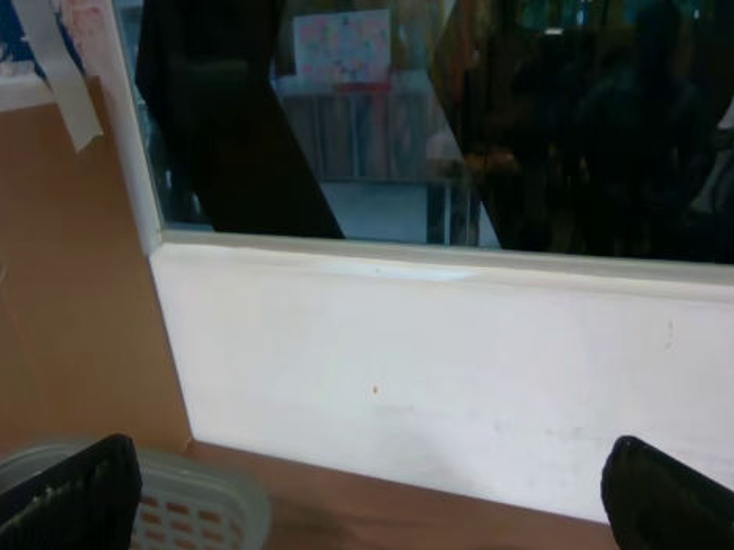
To get the grey plastic basket at (203, 513) straight ahead of the gripper, up or down in its camera view?

down

how far left-right is the grey plastic basket at (203, 513) relative to the hand

left: 14.9 cm

